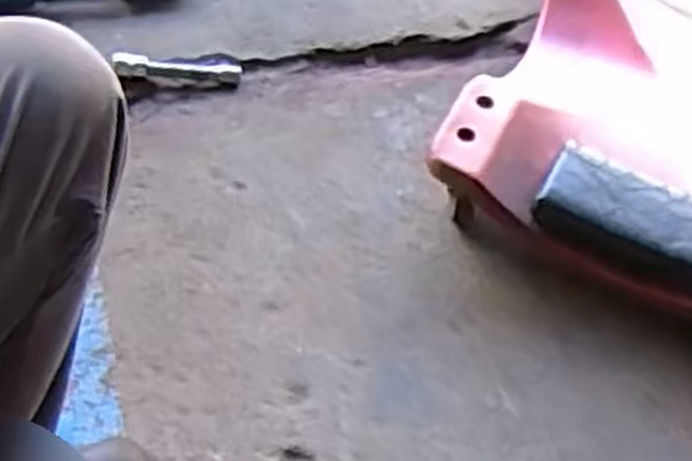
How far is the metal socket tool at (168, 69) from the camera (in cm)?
115.7
